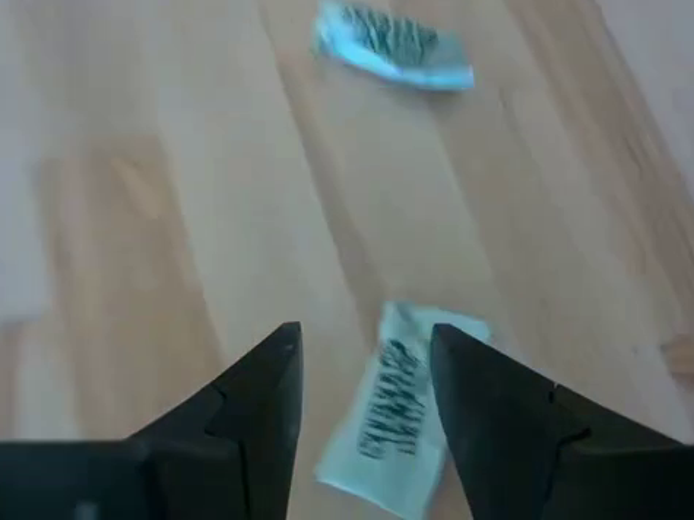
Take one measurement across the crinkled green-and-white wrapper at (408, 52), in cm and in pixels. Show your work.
Physical size ≈ 5.7 cm
Endpoints: (315, 22), (472, 73)
Apparent size = √((472 - 315)² + (73 - 22)²) = 165 px
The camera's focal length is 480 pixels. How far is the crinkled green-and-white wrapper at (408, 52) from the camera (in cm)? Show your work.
Depth = focal length × physical size / apparent size = 480 × 5.7 / 165 = 16.6 cm
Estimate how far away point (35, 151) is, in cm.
15.3
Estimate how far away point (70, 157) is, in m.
0.15
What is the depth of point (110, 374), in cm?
14.0
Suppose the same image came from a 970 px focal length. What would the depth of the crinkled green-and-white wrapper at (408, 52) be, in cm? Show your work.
Depth = focal length × physical size / apparent size = 970 × 5.7 / 165 = 33.5 cm
